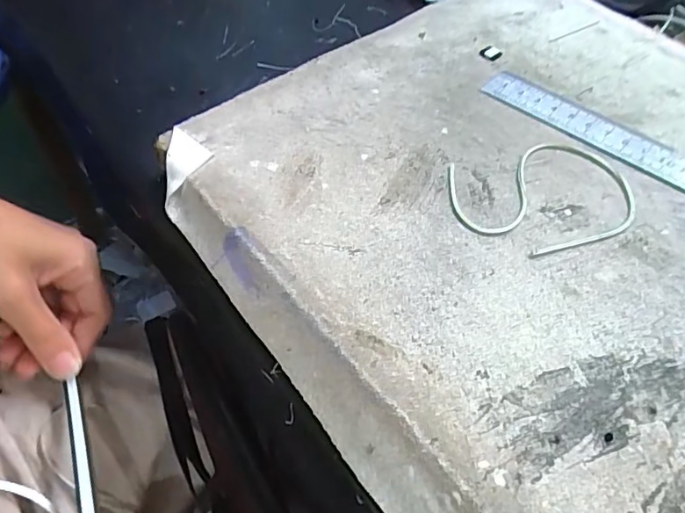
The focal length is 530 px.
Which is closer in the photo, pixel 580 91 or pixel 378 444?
pixel 378 444

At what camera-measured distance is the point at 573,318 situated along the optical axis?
0.207 m

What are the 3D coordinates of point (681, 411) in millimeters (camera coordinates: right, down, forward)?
(118, 54, 185)

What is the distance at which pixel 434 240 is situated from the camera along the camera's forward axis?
0.227 metres

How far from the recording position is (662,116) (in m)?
0.283

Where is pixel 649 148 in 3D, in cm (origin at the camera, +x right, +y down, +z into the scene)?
(15.3, -5.4, 26.4)

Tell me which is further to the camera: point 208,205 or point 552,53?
point 552,53

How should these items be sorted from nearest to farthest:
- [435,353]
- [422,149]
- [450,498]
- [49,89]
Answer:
[450,498], [435,353], [422,149], [49,89]

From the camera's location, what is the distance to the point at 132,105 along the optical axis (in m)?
0.316

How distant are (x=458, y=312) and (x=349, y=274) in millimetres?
46

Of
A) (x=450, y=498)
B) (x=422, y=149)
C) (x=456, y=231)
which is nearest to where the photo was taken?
(x=450, y=498)

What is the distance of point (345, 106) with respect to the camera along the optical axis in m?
0.277

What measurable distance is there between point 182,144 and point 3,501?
0.665 feet

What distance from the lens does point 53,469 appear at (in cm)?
29.8

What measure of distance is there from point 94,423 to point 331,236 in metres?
0.193

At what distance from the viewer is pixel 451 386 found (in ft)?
0.619

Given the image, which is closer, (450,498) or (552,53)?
(450,498)

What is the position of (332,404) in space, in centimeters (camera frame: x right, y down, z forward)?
(-0.4, 5.4, 19.3)

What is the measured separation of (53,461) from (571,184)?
0.313 meters

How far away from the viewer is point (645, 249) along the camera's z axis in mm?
228

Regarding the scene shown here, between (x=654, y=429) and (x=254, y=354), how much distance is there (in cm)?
15.5

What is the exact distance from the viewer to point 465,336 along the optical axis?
201 mm

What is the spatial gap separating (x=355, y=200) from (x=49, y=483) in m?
0.235
